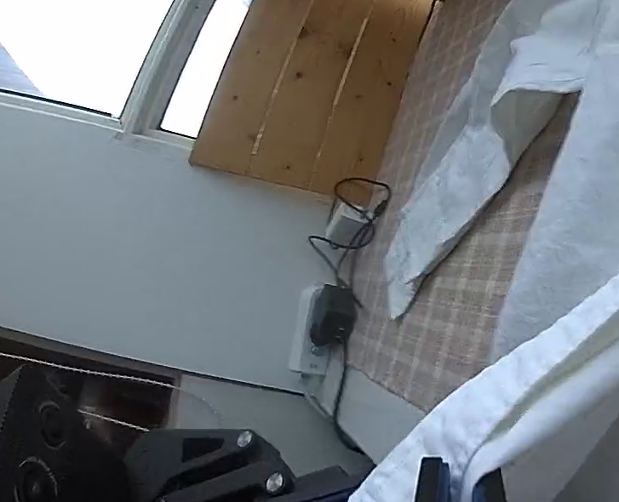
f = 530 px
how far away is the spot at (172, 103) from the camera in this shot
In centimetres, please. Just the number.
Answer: 82.6
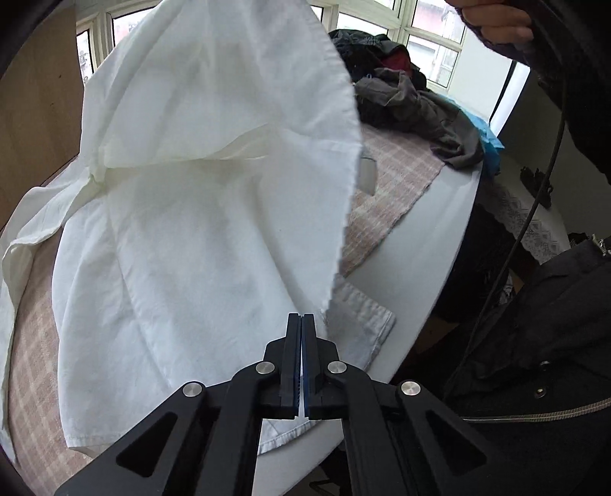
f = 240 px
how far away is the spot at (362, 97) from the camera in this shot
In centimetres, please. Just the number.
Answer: 32.1
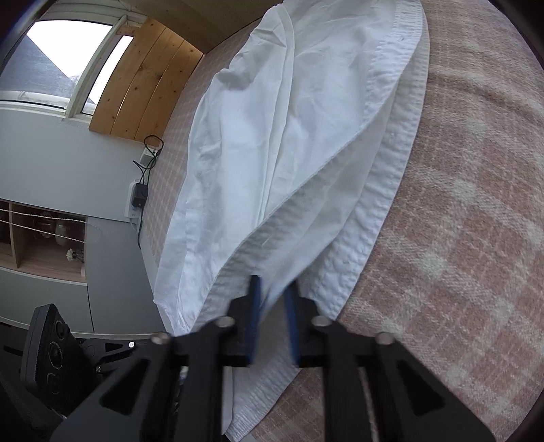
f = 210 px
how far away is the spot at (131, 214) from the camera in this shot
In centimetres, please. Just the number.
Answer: 57.4
